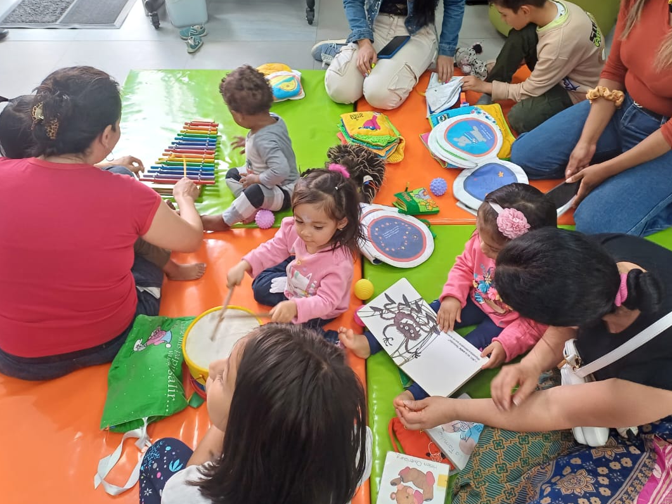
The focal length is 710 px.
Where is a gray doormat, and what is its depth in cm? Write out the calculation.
Location: (68, 9)
Opposite edges: (2, 16), (135, 1)
Span in pixels = √((135 - 2)² + (16 - 1)²) = 134 px
True span ≈ 61.8 cm
Depth = focal length · true span / span in pixels = 710 · 61.8 / 134 = 327.4 cm
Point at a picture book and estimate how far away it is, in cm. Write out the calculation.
Location: (420, 340)
Opposite edges: (374, 298), (464, 383)
Span in pixels = √((464 - 374)² + (383 - 298)²) = 124 px
True span ≈ 31.8 cm
Depth = focal length · true span / span in pixels = 710 · 31.8 / 124 = 182.1 cm
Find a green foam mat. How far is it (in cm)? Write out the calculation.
Location: (205, 103)
Opposite edges: (123, 114), (335, 130)
Span in pixels = √((335 - 123)² + (130 - 114)²) = 213 px
True span ≈ 76.4 cm
Depth = focal length · true span / span in pixels = 710 · 76.4 / 213 = 254.7 cm
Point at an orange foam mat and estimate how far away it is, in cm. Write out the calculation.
Location: (427, 163)
Opposite edges: (359, 100), (572, 224)
Span in pixels = √((572 - 359)² + (224 - 100)²) = 246 px
True span ≈ 83.1 cm
Depth = focal length · true span / span in pixels = 710 · 83.1 / 246 = 239.8 cm
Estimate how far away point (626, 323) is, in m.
1.394
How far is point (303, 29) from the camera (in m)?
3.228
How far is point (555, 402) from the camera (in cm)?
147.6
